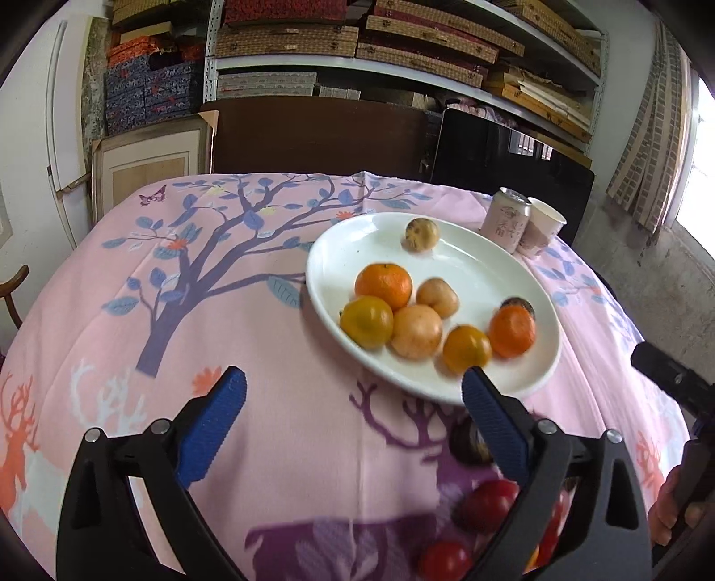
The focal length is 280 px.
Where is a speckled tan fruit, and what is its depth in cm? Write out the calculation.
Position in the image: (421, 234)
Endpoints: (415, 253), (427, 218)
Span in the image = √((427 − 415)² + (253 − 218)²) = 37 px
Actual span ≈ 4.4 cm
Distance from the camera = focal length × actual span / span in the image = 280 × 4.4 / 37 = 33.3 cm
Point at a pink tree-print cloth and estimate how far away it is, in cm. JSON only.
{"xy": [179, 290], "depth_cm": 23.0}
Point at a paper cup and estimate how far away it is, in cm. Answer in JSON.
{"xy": [543, 225], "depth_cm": 33.4}
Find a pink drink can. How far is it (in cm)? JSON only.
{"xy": [507, 218], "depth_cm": 33.8}
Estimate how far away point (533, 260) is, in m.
0.377
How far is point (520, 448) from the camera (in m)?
0.060
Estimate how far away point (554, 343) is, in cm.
20.1
